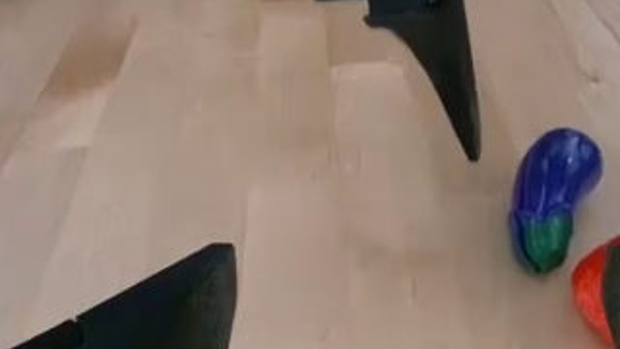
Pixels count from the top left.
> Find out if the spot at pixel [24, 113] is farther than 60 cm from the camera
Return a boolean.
False
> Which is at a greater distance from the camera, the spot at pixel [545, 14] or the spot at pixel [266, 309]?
The spot at pixel [545, 14].
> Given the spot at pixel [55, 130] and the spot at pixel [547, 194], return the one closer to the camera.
The spot at pixel [547, 194].
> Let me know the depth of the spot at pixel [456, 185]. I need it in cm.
About 31.2 cm.
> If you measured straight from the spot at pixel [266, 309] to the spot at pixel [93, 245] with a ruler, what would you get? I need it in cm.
About 9.7 cm.
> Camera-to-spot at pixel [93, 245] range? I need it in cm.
About 31.1 cm.
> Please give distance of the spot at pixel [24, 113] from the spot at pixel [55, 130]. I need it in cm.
About 3.4 cm.
